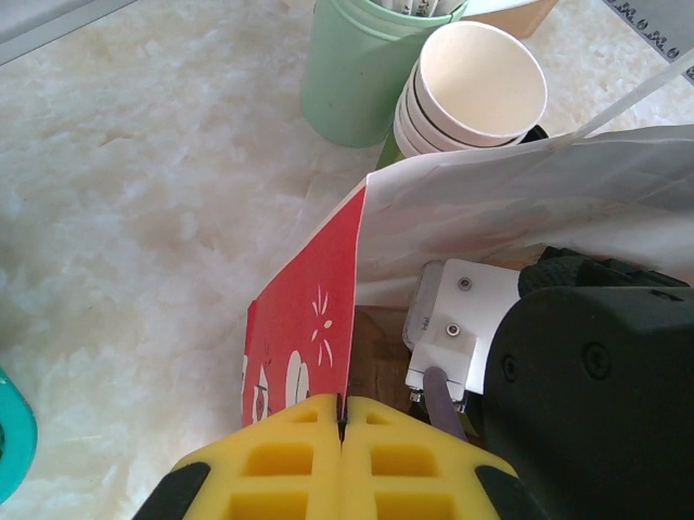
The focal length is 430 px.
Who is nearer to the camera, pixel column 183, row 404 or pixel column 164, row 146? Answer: Pixel column 183, row 404.
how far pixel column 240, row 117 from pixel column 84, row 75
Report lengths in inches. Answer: 5.7 inches.
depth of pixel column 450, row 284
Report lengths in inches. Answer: 7.0 inches.
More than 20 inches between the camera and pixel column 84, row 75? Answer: No.
